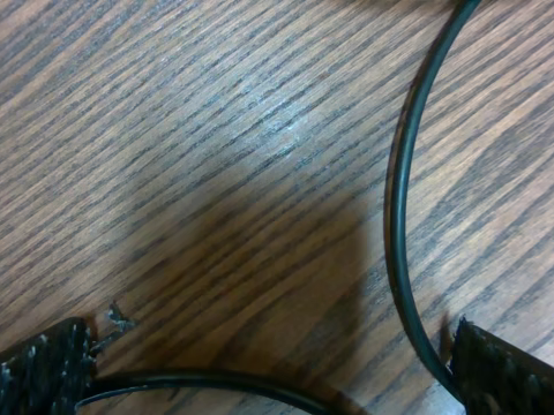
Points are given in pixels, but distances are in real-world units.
The direct distance between pixel x=351, y=264 and pixel x=249, y=70 works out to 5.7 cm.
Looking through the camera, pixel x=402, y=60 is about 9.8 cm away.
Seen from the camera, pixel x=261, y=200 lies at a depth of 9.8 cm.
The Euclidean distance from pixel x=261, y=200 to pixel x=470, y=248 measures 5.7 cm.
